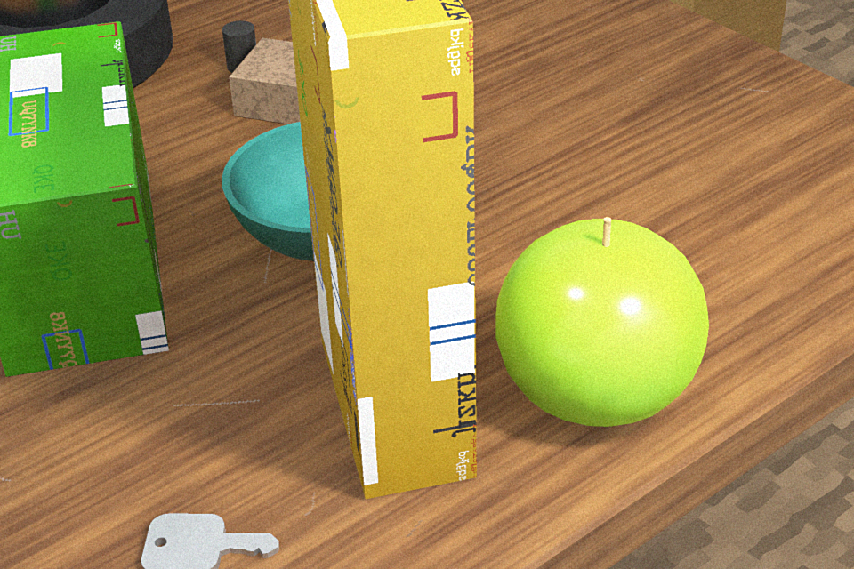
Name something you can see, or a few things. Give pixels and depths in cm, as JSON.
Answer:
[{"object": "cap", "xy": [237, 42], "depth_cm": 67.6}, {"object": "box", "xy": [74, 205], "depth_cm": 47.8}]

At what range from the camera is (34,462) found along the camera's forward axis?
482 mm

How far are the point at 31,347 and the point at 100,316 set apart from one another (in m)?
0.03

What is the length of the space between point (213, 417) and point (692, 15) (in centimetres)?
36.1

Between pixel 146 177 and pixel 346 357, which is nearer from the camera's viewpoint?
pixel 346 357

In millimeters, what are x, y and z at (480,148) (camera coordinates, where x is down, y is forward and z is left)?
(-61, 629, -24)

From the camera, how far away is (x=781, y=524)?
137.4 centimetres

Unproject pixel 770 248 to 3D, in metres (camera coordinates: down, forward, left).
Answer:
(-0.015, 0.565, -0.139)

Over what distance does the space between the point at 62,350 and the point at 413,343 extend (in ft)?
0.51

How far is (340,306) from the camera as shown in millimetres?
439

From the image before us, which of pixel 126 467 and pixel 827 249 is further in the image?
pixel 827 249

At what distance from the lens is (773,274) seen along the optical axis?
21.73 inches

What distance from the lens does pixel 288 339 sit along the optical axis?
529 mm

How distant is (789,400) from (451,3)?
0.703 feet

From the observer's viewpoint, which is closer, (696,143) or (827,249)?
(827,249)

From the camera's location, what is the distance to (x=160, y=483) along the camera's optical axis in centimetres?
47.3

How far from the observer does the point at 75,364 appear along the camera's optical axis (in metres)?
0.52

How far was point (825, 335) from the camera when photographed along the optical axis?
1.714ft
